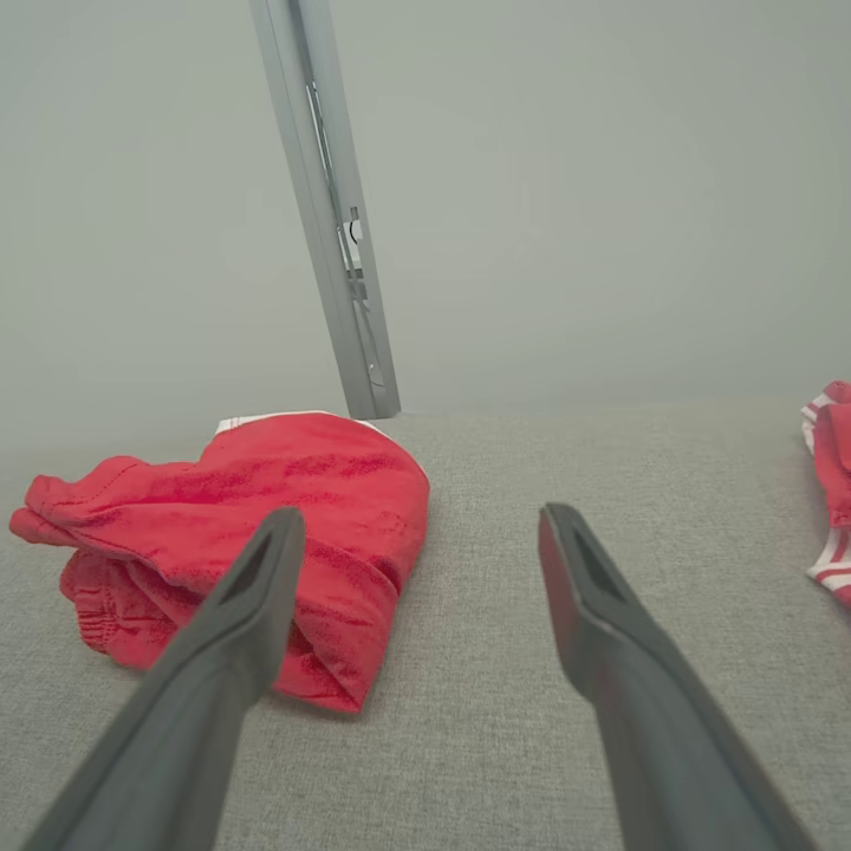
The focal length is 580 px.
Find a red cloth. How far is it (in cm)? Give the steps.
Pixel: (158, 521)
Edges: (26, 498), (407, 577)
Size in pixels = √((407 − 26)² + (577 − 498)²) = 389 px
Real size ≈ 15.5 cm
Distance = focal length × real size ÷ size in pixels = 580 × 15.5 ÷ 389 = 23.1 cm
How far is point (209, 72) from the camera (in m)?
0.612
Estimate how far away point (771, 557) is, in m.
0.257
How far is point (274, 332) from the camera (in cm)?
74.8
